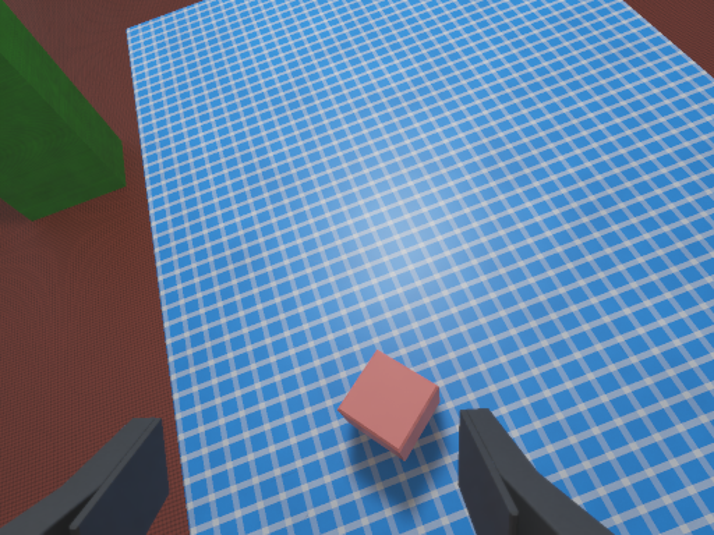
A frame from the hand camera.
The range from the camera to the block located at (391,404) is 27.7 cm.
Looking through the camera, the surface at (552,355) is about 31.8 cm away.
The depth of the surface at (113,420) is 119.0 cm.
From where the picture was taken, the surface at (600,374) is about 30.8 cm away.
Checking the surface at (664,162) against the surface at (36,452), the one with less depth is the surface at (664,162).
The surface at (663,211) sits 35.6 cm from the camera.
